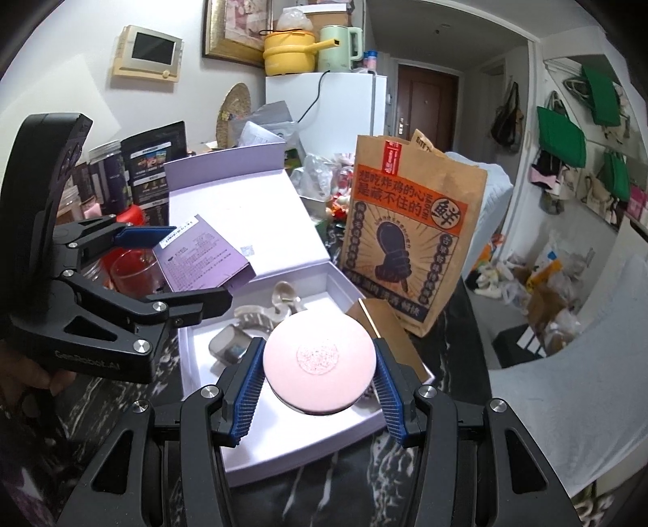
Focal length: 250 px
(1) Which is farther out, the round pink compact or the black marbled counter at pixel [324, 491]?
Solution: The black marbled counter.
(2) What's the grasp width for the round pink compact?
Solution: Around 5 centimeters.
